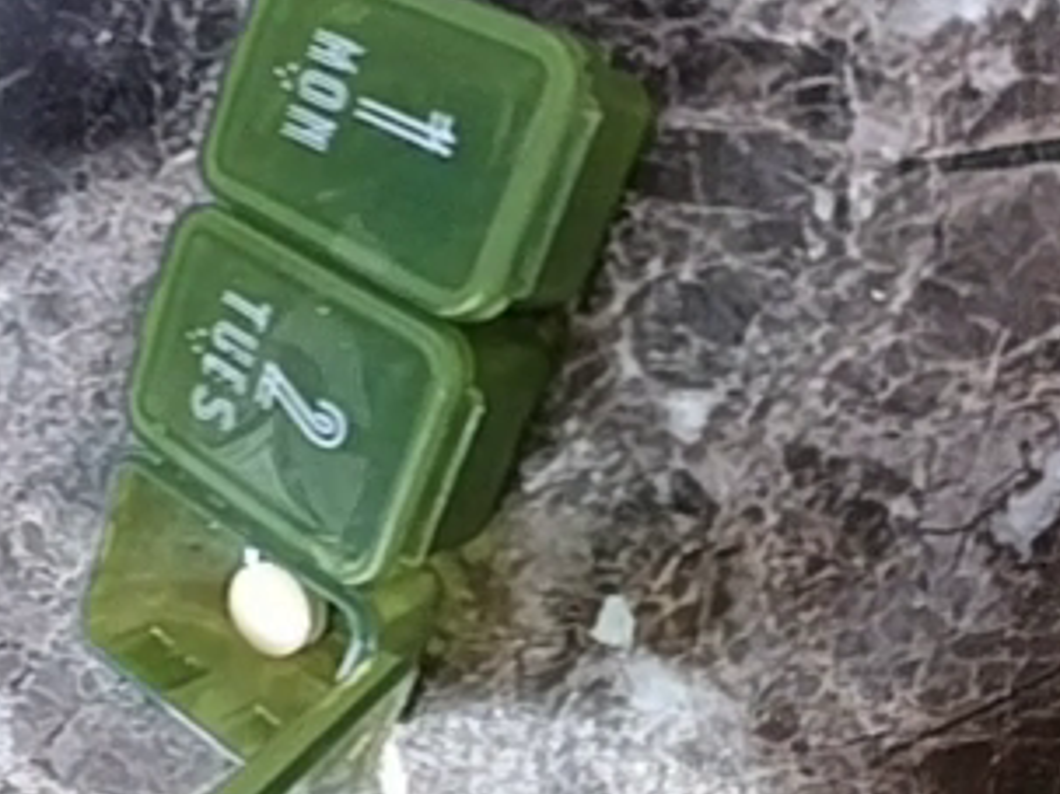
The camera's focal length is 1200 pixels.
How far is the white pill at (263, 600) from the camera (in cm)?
14.3
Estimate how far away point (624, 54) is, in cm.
12.6
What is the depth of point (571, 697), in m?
0.13
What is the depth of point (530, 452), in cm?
13.3
